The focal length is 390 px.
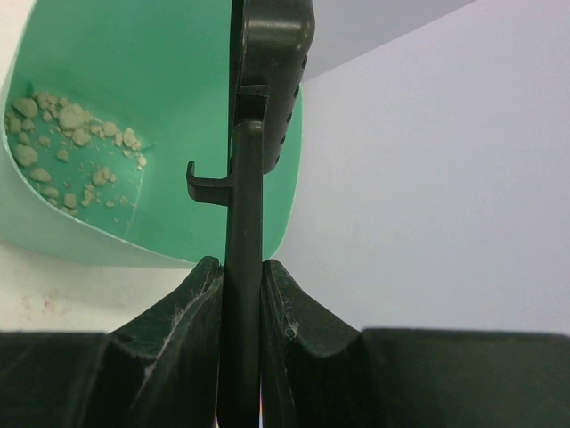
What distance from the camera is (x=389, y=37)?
23.88 inches

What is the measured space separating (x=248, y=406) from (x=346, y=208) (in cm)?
47.4

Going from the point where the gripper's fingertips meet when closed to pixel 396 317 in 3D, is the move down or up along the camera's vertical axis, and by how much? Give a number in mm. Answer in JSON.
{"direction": "down", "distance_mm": 102}

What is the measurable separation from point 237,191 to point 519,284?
1.170 ft

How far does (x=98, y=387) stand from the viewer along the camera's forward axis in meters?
0.030

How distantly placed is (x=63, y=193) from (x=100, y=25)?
0.188 metres

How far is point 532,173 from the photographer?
418mm

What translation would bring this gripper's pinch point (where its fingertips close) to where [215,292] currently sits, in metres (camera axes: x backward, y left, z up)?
(0.050, 0.000, -0.002)

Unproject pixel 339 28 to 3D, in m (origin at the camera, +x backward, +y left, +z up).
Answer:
(-0.612, -0.084, 0.289)

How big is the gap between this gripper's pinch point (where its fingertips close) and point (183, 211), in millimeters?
311

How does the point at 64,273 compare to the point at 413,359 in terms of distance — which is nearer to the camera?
the point at 413,359

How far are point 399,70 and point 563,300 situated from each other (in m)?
0.368

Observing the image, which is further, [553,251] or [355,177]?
[355,177]

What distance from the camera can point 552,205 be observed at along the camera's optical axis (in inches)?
15.62

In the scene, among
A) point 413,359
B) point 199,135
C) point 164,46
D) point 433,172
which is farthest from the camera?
point 433,172

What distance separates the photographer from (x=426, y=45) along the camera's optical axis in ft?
1.853

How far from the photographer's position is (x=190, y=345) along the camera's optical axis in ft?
0.210

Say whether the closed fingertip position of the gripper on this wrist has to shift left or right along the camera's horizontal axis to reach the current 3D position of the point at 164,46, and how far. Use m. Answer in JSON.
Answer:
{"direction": "left", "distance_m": 0.099}

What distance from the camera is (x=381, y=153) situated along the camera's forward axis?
55.5 centimetres

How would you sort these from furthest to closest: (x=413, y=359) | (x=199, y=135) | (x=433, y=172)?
(x=433, y=172) → (x=199, y=135) → (x=413, y=359)

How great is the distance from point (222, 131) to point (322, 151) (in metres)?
0.260

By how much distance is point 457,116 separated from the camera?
49.7cm

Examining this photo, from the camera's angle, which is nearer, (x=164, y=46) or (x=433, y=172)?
(x=164, y=46)

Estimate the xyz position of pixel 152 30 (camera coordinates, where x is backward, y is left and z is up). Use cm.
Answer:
(-34.4, 12.2, 16.9)

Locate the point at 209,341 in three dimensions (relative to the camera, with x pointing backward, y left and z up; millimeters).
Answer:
(-84, 17, -28)

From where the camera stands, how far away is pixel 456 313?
1.376 ft

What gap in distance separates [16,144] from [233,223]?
36.9 cm
